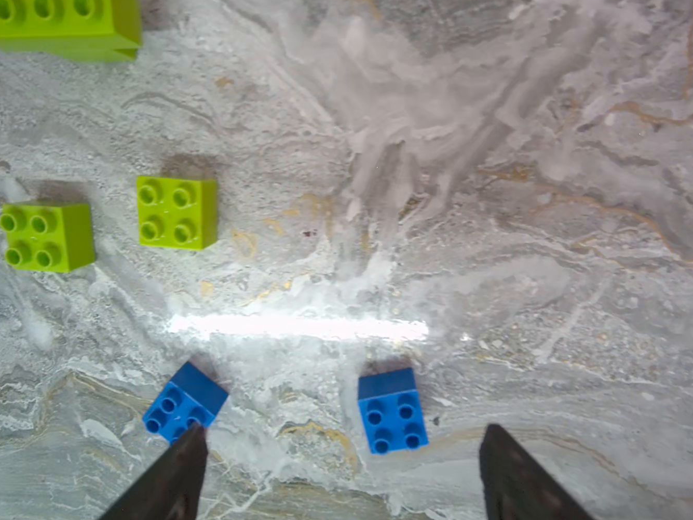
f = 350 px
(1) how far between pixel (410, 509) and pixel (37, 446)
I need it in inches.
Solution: Roughly 9.7 in.
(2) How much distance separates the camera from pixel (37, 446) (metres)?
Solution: About 0.230 m.
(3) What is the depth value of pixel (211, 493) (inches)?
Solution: 9.1 in, roughly.
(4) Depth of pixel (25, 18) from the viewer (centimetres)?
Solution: I'd say 13.1 cm.
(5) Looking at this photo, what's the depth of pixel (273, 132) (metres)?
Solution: Somewhere near 0.174 m.
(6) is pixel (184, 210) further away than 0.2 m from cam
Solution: No
